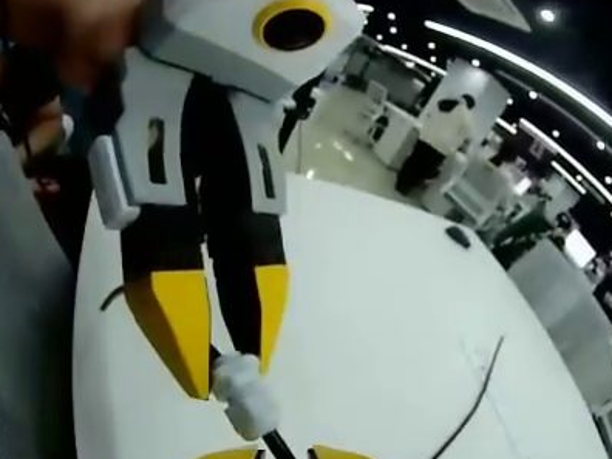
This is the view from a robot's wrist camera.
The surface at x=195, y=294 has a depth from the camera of 10.4 centimeters.
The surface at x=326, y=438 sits 27.2 centimeters from the camera.
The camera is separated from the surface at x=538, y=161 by 280.9 centimeters.
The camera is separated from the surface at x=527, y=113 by 481.2 centimeters.
